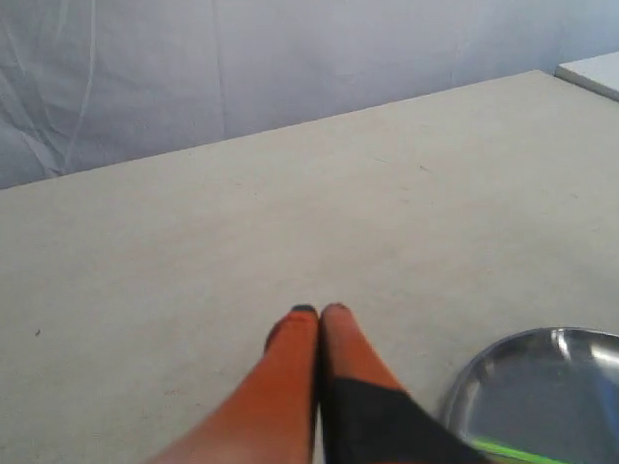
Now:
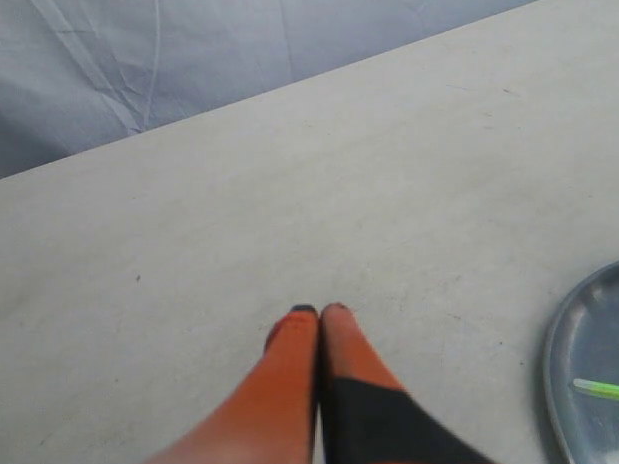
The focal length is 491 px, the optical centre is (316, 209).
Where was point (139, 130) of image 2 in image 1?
[59, 172]
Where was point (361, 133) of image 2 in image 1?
[287, 196]
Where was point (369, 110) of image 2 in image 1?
[297, 174]
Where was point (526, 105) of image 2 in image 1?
[438, 183]
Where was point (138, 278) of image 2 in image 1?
[39, 333]
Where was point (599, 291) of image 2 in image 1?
[491, 365]
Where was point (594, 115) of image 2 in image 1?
[496, 197]
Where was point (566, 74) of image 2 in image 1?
[474, 158]
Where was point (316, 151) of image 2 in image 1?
[242, 210]
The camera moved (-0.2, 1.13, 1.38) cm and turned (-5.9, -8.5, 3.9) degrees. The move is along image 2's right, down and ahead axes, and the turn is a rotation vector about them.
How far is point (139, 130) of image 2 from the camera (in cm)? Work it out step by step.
Match in image 1: (59, 172)
Lens distortion: small
Corrected for the turn = (59, 172) rotated by (5.9, 8.5, -3.9) degrees = (140, 139)
Shift in y = 139 - 130 = 9 px, too small to triangulate
Estimated depth ≈ 77.9 cm
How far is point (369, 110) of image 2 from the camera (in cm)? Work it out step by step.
Match in image 1: (297, 174)
Lens distortion: small
Corrected for the turn = (297, 174) rotated by (5.9, 8.5, -3.9) degrees = (366, 121)
Shift in y = 121 - 110 = 11 px
Pixels from centre = 121 - 209 = -88 px
Depth = (focal length · move down - pixels from centre · move ahead) / shift = (491 · 1.13 - (-88) · 1.38) / 11 = (554.83 - (-121.44)) / 11 = 676.27 / 11 = 61.5 cm
